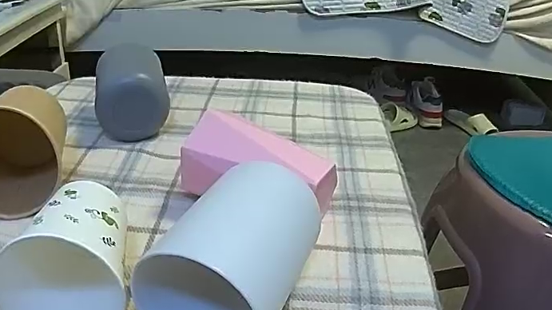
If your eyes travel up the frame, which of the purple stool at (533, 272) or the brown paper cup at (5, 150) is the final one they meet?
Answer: The brown paper cup.
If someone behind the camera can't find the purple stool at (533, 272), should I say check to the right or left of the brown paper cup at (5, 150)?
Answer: Right.
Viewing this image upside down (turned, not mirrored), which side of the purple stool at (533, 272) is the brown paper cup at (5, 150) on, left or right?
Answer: Right.
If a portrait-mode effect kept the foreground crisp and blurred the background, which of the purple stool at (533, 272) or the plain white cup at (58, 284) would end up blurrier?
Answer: The purple stool.
